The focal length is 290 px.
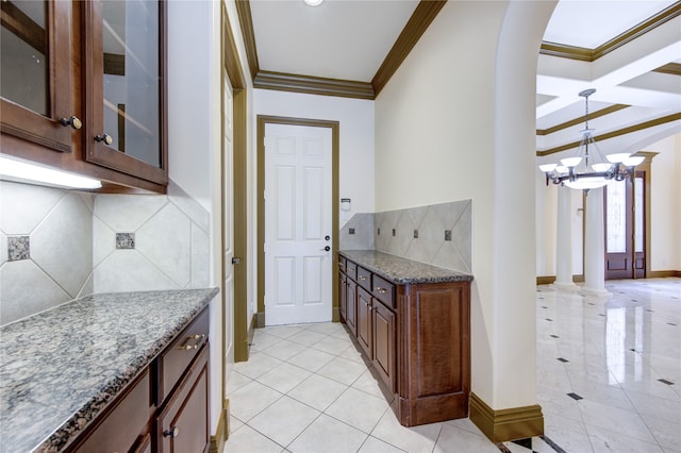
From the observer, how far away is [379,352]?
214 cm

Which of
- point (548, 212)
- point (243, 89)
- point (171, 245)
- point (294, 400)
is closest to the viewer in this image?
point (171, 245)

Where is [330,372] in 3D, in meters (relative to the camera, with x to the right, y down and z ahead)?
(-0.08, 1.22, 2.38)

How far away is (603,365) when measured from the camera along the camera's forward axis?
248 centimetres

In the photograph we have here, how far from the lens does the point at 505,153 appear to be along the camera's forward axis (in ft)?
5.42

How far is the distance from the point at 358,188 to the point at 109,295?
2.81 meters

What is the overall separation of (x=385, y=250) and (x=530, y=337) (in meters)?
1.75

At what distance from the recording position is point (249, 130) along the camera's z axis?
309 cm

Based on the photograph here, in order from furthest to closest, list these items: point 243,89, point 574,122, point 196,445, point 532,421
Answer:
point 574,122 → point 243,89 → point 532,421 → point 196,445

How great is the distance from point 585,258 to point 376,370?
5379mm

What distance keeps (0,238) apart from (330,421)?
5.91 ft

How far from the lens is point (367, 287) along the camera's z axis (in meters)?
2.39

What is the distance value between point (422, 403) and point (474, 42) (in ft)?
7.51

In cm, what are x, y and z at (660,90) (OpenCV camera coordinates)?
(371, -158, 333)

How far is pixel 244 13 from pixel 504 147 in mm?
2246

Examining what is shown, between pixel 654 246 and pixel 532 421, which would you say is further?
pixel 654 246

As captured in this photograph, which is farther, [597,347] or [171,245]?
[597,347]

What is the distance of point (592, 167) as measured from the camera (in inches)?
179

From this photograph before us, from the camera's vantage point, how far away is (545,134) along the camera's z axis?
5.45 meters

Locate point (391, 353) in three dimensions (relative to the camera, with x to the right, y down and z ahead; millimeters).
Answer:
(336, 846, 1905)

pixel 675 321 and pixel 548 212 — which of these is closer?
pixel 675 321

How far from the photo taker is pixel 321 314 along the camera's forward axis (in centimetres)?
357

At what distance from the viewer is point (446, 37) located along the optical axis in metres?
2.14
